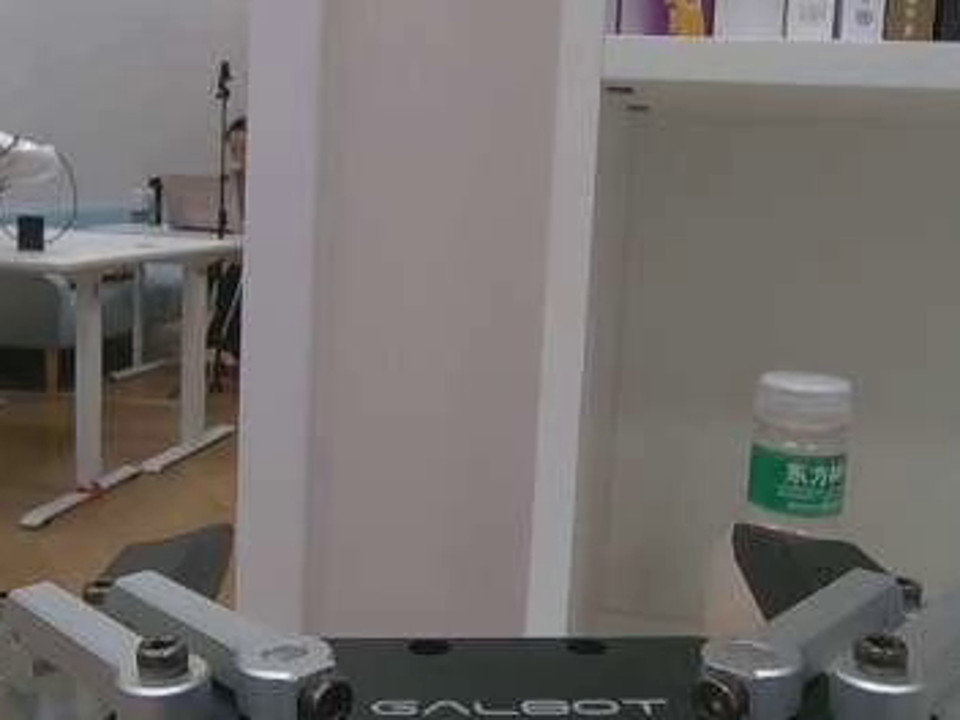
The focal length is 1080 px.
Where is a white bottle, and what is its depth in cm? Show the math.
Location: (797, 467)
Endpoints: (742, 496), (840, 522)
Size in pixels = sqrt((840 - 742)^2 + (522 - 496)^2) = 101 px
Physical size: about 4.2 cm
Depth = focal length * physical size / size in pixels = 1080 * 4.2 / 101 = 44.9 cm
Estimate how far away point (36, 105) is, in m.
5.18
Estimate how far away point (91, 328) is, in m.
3.12
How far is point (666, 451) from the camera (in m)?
0.69
